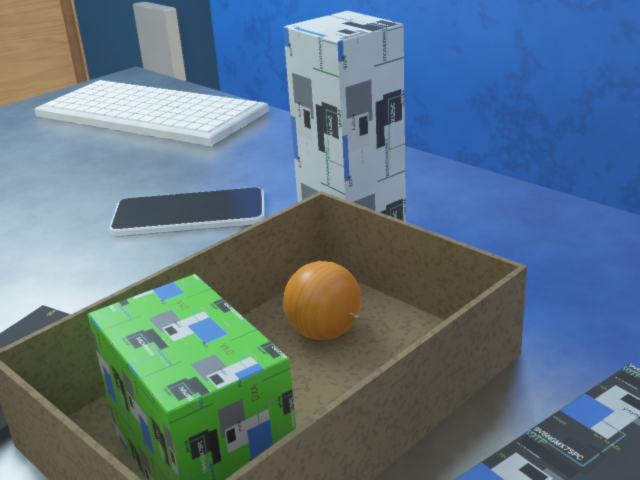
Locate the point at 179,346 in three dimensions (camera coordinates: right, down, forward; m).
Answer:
(-0.079, 0.060, 0.460)

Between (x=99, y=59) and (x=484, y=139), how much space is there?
220.4 centimetres

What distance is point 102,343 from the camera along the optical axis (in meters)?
0.49

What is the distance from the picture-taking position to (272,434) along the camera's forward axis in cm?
46.0

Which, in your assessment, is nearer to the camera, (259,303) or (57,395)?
(57,395)

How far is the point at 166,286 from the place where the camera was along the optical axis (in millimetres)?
519

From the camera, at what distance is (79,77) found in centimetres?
216.0

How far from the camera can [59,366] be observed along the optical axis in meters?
0.55

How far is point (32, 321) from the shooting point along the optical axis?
0.61 metres

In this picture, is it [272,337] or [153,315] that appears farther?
[272,337]

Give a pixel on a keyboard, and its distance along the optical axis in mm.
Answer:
(154, 112), 1068 mm

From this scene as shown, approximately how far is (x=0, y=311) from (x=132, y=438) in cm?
25.5

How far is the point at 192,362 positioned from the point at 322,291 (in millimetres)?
164

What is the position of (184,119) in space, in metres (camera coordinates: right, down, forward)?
(-0.173, -0.153, 1.038)

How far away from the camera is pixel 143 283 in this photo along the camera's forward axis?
577mm

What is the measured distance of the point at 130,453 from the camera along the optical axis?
523 mm

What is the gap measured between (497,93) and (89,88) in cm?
57.7

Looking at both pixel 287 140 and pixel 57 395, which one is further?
pixel 287 140
